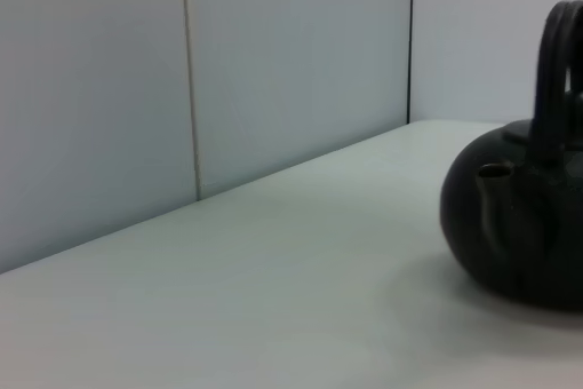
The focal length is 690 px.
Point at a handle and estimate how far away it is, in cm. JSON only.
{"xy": [561, 60], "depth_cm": 33.5}
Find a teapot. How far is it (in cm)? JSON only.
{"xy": [522, 245], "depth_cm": 34.0}
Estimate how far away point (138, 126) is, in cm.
55.5
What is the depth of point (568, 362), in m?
0.321
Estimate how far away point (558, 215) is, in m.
0.334
